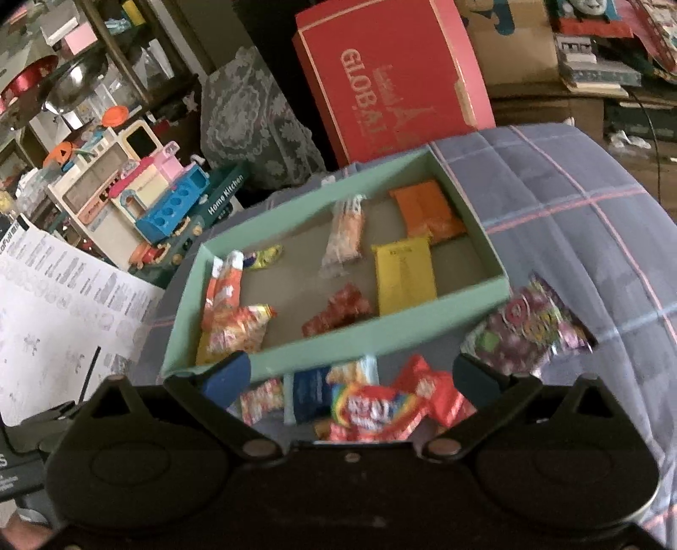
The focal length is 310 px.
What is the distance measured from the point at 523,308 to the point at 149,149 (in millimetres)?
1122

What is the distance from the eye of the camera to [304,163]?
0.973 metres

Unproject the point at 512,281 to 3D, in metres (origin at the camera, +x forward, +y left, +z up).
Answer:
(0.282, -0.159, -0.002)

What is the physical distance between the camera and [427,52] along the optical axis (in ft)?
1.510

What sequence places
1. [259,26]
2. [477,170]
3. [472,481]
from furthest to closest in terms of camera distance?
[259,26]
[477,170]
[472,481]

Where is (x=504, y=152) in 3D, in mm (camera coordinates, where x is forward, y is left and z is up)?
(411, -233, 194)

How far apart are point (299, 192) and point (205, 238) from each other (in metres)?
0.243

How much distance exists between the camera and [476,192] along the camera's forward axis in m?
0.378

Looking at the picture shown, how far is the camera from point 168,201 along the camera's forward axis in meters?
0.834

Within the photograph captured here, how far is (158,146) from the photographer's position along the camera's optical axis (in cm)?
86.5

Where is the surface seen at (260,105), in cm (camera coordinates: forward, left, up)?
(88.6, 29.5, 57.1)

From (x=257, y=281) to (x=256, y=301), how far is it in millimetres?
37

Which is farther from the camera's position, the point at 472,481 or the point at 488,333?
the point at 488,333

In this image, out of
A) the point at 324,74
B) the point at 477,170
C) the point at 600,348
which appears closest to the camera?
the point at 600,348

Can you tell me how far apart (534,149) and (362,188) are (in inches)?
10.88

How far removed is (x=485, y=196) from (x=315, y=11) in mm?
504

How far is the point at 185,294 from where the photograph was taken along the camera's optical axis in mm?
402

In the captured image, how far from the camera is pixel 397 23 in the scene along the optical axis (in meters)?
0.438

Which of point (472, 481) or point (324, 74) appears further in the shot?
point (324, 74)

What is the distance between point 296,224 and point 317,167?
1.916 ft

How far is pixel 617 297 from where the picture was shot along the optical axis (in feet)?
0.712

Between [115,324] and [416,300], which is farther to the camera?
[115,324]

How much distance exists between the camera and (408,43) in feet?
1.506
